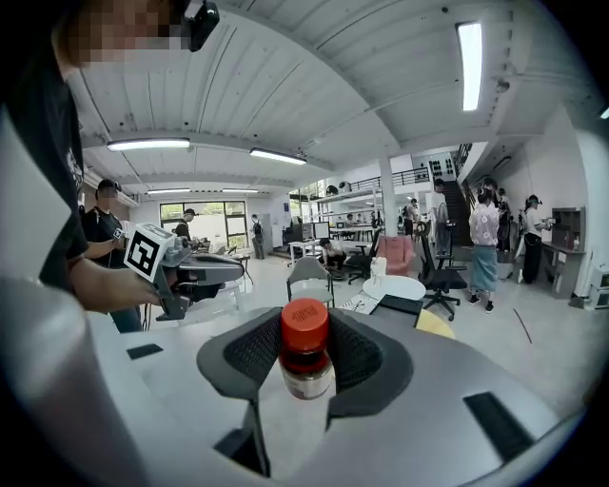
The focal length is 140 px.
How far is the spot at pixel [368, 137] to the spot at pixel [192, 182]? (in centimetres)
roughly 449cm
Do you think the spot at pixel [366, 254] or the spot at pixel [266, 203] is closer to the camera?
the spot at pixel [366, 254]
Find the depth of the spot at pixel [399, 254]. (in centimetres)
roughly 242cm
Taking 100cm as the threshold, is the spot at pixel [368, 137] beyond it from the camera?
yes
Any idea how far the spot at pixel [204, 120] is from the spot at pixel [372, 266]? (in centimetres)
roughly 287cm
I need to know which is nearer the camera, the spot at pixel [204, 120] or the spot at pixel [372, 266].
the spot at pixel [372, 266]
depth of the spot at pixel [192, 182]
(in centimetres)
roughly 325cm
